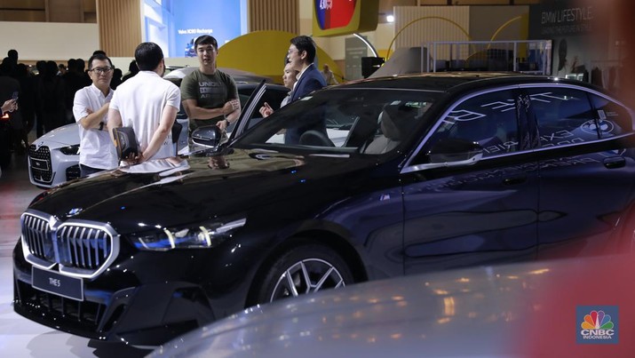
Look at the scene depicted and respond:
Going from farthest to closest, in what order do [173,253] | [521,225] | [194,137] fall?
[194,137] > [521,225] > [173,253]

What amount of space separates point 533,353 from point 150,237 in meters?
2.03

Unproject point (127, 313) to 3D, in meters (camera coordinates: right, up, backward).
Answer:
(-0.75, -0.53, -3.27)

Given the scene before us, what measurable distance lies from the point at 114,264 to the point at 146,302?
22cm

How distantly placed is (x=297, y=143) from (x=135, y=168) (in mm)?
852

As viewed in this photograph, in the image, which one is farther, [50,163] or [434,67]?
[434,67]

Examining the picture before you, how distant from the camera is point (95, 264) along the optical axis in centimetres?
341

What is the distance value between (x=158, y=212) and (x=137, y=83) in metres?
1.69

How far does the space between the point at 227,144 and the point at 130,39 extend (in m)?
15.8

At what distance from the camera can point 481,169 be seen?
4059 mm

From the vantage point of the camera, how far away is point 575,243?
4.36 m

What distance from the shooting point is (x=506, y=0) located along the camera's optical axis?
2300 cm

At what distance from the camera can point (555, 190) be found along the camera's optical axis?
14.0 ft

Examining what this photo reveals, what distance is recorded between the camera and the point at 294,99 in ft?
17.8

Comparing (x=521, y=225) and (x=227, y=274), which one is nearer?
(x=227, y=274)

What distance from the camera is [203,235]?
330 centimetres

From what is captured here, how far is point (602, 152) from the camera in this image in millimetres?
4539

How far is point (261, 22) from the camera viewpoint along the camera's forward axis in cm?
1822

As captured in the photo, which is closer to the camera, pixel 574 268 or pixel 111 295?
pixel 574 268

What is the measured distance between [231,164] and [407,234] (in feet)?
3.02

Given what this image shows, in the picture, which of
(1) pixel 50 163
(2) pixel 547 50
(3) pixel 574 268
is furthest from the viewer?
(2) pixel 547 50

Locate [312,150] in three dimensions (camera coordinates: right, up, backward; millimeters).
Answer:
(-27, 144, -4215)

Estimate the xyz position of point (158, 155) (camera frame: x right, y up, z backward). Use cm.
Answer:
(-97, 14, -506)
